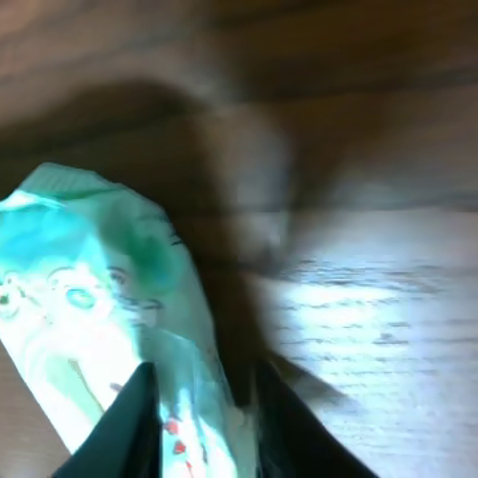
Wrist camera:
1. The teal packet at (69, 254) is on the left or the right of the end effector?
left
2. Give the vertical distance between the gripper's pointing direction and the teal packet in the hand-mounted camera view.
up: 1.2 in
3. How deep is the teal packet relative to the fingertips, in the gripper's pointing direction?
0.3 in
